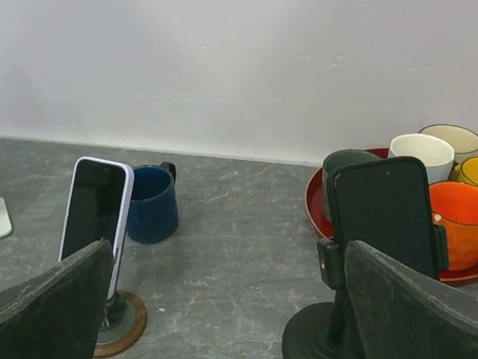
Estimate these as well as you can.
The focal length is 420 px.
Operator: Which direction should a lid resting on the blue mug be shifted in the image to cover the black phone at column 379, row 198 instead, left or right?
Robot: right
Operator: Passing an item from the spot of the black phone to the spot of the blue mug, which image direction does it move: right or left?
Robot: left
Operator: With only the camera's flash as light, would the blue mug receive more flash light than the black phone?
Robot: no
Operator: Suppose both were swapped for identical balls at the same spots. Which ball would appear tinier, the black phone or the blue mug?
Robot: the blue mug
